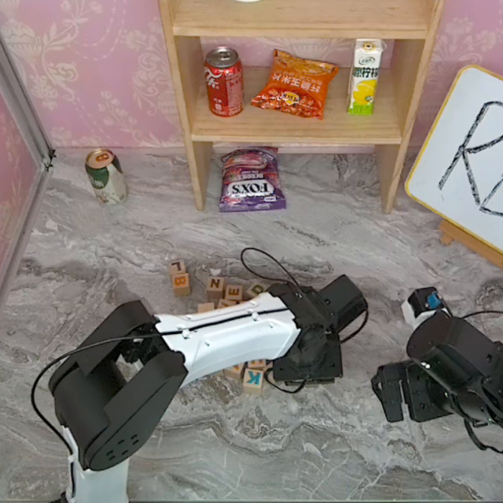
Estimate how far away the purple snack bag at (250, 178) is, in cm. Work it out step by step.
Opposite edges: (221, 181), (279, 176)
Real span: about 12.3 cm
Apparent span = sqrt((279 - 221)^2 + (181 - 176)^2) = 58 px
Focal length: about 550 px
Distance = focal length * real span / apparent span = 550 * 12.3 / 58 = 116.6 cm
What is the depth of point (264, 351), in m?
0.61
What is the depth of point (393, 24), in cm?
80.0
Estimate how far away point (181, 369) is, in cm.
47.7
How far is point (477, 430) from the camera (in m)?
0.85
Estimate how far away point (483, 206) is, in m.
1.00
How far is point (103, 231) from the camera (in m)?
1.09
